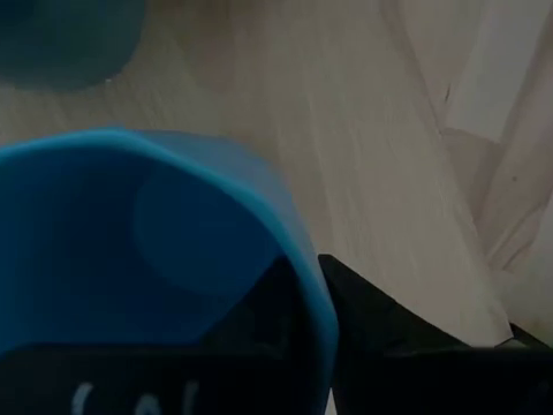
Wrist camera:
> Quick one: depth of the spot at (171, 312) (centimetres)?
14.4 centimeters.
> Quick one: depth of the spot at (530, 40) (centimetres)?
23.6 centimeters.
> Quick one: depth of the spot at (209, 242) (centimetres)?
15.2 centimeters.
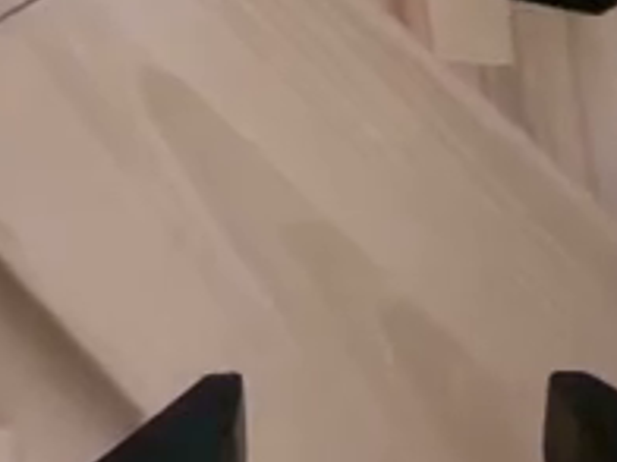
> Quick one: depth of the spot at (587, 441) (centimetres)?
9.2 centimeters.
> Quick one: depth of the spot at (577, 209) (centimetres)?
41.7 centimeters.
> Quick one: depth of the spot at (140, 275) (centimetres)?
37.1 centimeters.
